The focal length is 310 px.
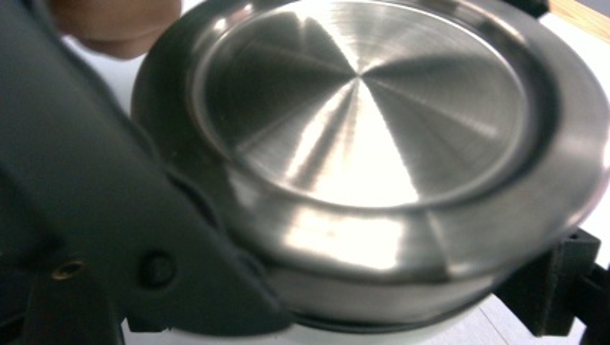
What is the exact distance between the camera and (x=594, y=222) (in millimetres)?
205

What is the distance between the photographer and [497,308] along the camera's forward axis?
170mm
